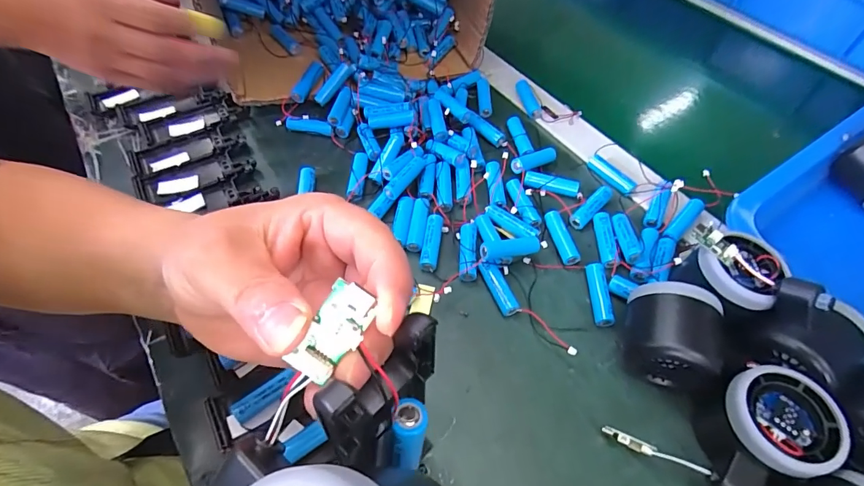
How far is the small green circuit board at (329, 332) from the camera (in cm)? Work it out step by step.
Opposite edges: (364, 289), (304, 375)
Real size ≈ 3.0 cm
Size in the image = √((364 - 304)² + (375 - 289)²) = 105 px
Focal length ≈ 430 px
Depth = focal length · real size / size in the image = 430 · 3.0 / 105 = 12.3 cm
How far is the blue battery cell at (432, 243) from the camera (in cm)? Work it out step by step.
Opposite edges: (436, 213), (426, 271)
Real size ≈ 5.0 cm
Size in the image = √((436 - 426)² + (271 - 213)²) = 59 px
Depth = focal length · real size / size in the image = 430 · 5.0 / 59 = 36.4 cm
